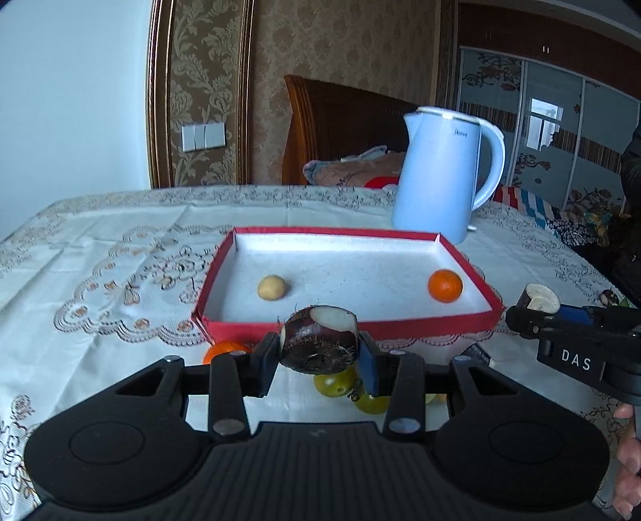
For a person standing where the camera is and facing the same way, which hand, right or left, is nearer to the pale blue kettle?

Right.

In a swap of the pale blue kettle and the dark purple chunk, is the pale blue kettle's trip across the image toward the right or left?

Left.

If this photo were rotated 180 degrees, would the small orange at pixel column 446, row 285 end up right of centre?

No.

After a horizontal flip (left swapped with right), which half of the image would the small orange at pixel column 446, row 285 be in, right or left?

Left.

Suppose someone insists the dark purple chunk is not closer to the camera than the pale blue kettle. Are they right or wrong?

Wrong.

